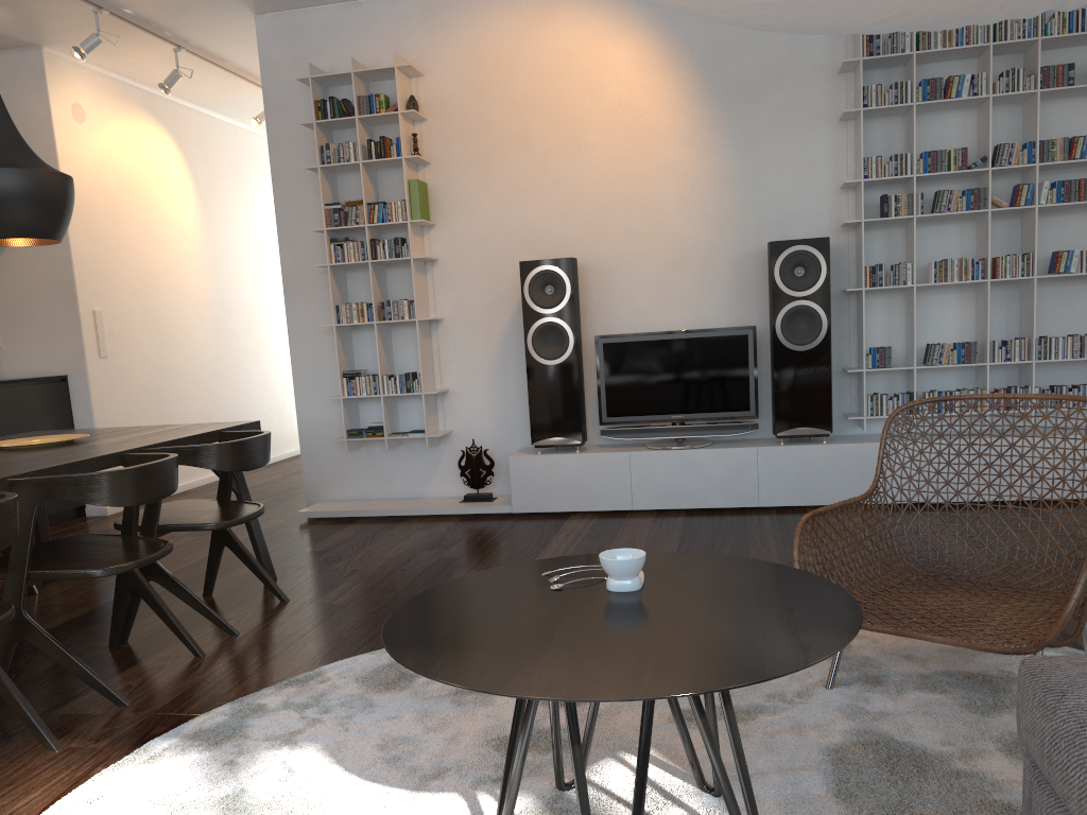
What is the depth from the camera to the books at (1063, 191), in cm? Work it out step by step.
Edges: (1042, 196), (1078, 193)
Physical size across the line of sight ≈ 17.2 cm
Size in pixels = √((1078 - 1042)² + (196 - 193)²) = 36 px
Focal length ≈ 940 px
Depth = focal length × physical size / size in pixels = 940 × 17.2 / 36 = 449.1 cm
